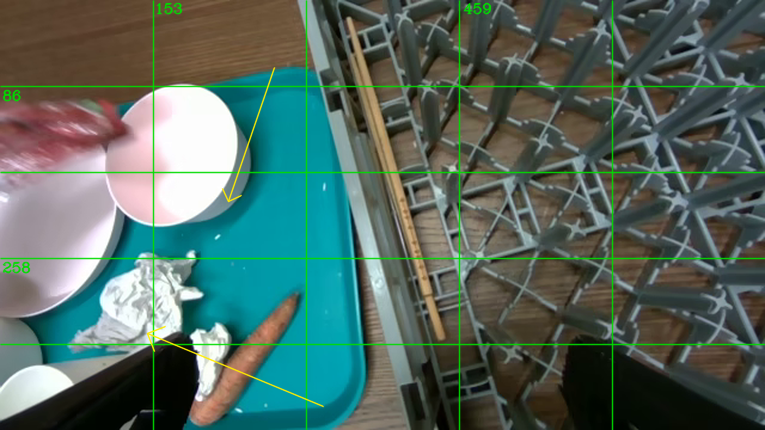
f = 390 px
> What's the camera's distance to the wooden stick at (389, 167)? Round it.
Roughly 30 cm from the viewpoint.
